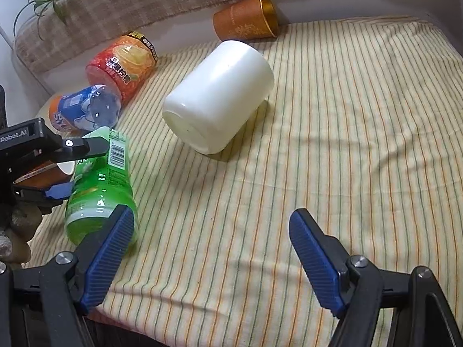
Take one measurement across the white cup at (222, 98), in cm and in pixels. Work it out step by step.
Actual size ≈ 6.9 cm
Edge pixels: (193, 69), (246, 122)
Size in the image = √((246 - 193)² + (122 - 69)²) = 75 px
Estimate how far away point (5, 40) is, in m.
0.468
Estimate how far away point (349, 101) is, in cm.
22.6
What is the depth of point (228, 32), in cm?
34.9
